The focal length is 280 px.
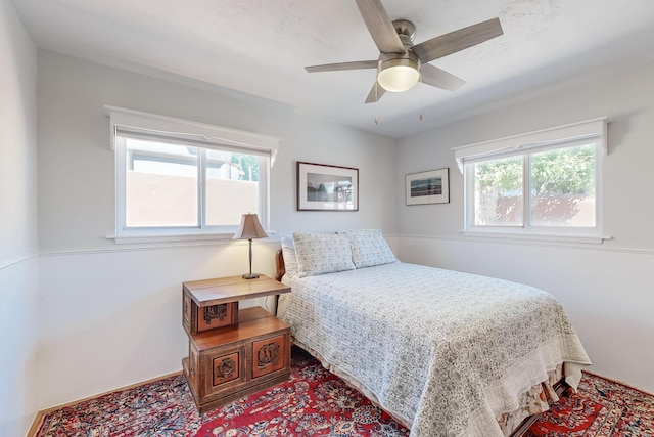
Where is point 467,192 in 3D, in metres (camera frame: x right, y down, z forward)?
(1.62, -0.29, 3.27)

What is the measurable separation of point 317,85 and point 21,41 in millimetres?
1879

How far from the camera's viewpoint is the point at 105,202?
2.12 metres

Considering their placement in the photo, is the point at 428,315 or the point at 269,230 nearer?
the point at 428,315

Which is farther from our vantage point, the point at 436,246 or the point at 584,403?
the point at 436,246

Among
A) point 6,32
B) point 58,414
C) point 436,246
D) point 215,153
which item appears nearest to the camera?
point 6,32

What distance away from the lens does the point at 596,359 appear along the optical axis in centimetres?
233

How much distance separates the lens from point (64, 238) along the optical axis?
6.52 feet

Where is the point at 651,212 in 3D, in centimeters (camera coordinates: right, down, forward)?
(238, -4, 208)

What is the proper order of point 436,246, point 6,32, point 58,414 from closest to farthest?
point 6,32, point 58,414, point 436,246

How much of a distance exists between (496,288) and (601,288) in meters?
1.05

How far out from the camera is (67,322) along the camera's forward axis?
1.98 metres

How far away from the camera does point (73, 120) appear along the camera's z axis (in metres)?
2.02

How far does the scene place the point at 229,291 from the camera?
214cm

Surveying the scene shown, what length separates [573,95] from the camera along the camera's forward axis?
244 cm

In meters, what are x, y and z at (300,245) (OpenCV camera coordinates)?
(-0.24, 0.25, 2.66)

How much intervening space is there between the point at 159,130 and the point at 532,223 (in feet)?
11.3

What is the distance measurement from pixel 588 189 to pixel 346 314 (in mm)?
2342

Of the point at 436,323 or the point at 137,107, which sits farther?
the point at 137,107

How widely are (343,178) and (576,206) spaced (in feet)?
7.43

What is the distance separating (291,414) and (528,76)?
310 cm

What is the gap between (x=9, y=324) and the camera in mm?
1438

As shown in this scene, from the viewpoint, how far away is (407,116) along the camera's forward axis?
3.21 metres
